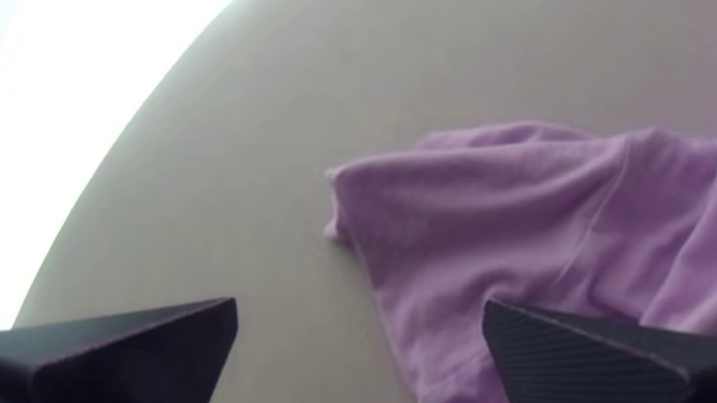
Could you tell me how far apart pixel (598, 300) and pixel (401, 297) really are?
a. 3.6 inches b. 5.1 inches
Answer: a
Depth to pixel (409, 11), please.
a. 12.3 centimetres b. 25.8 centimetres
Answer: b
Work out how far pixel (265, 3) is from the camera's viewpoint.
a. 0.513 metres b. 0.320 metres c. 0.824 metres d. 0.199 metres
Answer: b
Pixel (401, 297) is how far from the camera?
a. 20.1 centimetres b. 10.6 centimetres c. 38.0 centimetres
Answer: a
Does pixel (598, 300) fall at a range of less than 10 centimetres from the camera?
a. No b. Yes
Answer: a
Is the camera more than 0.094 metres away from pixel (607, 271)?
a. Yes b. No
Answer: a
